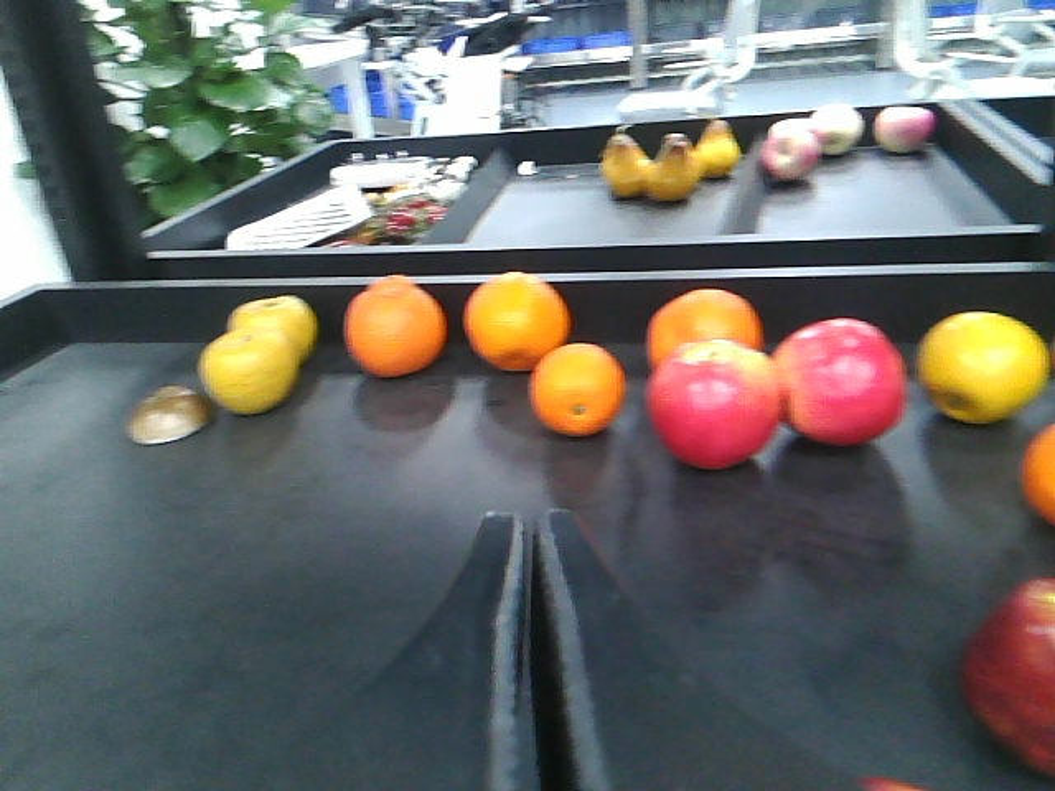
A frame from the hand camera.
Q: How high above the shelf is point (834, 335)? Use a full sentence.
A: Measured up from the shelf, point (834, 335) is at 86 mm.
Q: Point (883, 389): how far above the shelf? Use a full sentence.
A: Relative to the shelf, the height of point (883, 389) is 58 mm.
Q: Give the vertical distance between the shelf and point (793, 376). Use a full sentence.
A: Measured up from the shelf, point (793, 376) is at 62 mm.
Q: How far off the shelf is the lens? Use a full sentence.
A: The camera is 344 mm above the shelf.
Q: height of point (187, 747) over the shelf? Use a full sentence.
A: Measured up from the shelf, point (187, 747) is at 0 mm.
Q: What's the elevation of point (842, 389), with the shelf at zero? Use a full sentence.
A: Measured up from the shelf, point (842, 389) is at 61 mm.
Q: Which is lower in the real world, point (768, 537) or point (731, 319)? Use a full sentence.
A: The one that's lower is point (768, 537).
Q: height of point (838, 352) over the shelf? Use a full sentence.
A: Relative to the shelf, the height of point (838, 352) is 80 mm.
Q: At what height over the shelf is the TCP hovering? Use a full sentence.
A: The fingertips are 264 mm off the shelf.
